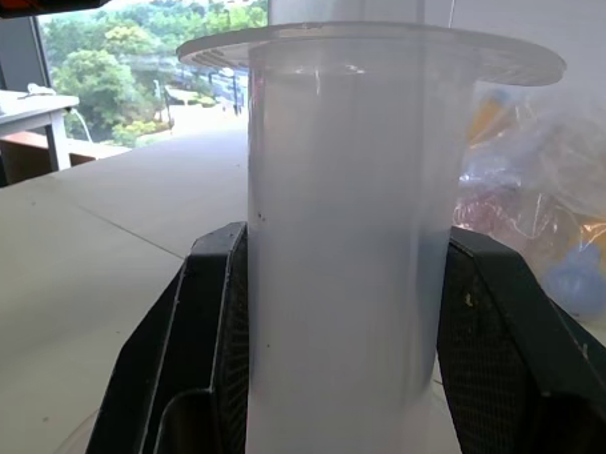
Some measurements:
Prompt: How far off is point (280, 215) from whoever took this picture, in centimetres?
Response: Approximately 8.0 centimetres.

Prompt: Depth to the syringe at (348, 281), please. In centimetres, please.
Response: Approximately 7.9 centimetres.

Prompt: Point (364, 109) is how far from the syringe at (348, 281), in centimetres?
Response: About 2.5 centimetres, straight-line.

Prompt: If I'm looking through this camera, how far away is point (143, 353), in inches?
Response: 2.5 inches, roughly.

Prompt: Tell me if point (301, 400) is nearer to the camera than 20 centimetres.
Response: Yes

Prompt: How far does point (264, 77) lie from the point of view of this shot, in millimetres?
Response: I'd estimate 77 millimetres.

